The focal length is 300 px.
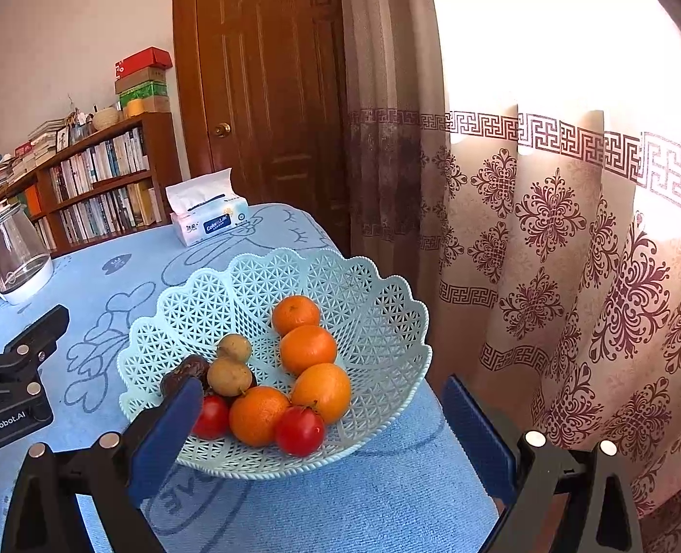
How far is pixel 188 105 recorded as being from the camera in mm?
1116

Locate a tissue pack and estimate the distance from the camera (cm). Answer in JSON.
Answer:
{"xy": [209, 216], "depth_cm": 45.5}

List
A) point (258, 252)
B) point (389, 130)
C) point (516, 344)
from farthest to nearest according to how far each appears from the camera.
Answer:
1. point (389, 130)
2. point (516, 344)
3. point (258, 252)

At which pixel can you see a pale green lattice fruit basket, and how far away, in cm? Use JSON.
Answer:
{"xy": [372, 316], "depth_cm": 24.0}

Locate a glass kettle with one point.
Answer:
(17,257)

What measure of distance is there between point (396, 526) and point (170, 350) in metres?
0.205

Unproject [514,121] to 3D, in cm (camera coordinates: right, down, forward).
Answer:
(35.4, -31.5, 46.8)

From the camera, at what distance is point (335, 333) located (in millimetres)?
252

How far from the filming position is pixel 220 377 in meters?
0.160

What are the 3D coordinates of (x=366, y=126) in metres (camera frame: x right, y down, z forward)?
(0.091, -0.497, 0.902)

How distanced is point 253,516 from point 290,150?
1.378 meters

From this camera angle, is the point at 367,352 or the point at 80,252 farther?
the point at 80,252

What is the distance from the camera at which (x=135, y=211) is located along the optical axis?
3.800 ft

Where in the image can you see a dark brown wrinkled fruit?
(185, 372)

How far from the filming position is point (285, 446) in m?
0.135

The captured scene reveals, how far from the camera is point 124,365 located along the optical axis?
0.156 m

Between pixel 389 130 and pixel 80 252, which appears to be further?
pixel 389 130

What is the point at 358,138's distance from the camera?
3.249 feet

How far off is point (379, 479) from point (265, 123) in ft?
4.585

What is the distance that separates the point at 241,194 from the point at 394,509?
143.4 cm

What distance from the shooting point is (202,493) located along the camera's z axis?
0.419ft
